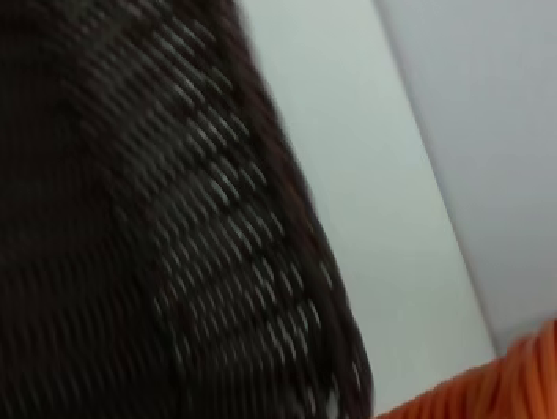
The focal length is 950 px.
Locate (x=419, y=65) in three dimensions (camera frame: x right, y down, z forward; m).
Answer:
(0.090, -0.092, 0.614)

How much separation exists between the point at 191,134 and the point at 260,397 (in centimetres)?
11.5

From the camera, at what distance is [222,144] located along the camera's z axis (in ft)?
1.30

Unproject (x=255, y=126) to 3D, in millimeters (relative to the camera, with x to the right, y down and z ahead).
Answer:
(-9, -33, 386)

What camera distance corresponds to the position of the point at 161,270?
16.48 inches

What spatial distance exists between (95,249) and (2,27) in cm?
10.8

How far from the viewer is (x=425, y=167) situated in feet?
1.92

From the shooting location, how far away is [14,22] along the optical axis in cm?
43.2

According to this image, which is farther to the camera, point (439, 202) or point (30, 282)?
point (439, 202)

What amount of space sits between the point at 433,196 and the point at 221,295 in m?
0.22

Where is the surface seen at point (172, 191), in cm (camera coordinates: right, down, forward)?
(-4.6, -0.8, 41.5)

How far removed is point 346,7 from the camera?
59.5 centimetres

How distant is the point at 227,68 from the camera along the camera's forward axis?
0.39 m

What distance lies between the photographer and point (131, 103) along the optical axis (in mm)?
424

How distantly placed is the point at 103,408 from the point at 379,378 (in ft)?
0.54

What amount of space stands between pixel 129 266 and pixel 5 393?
0.08 meters

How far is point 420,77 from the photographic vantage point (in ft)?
2.01

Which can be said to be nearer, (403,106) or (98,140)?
(98,140)

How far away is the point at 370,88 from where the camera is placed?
0.58 m

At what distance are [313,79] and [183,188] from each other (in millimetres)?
165
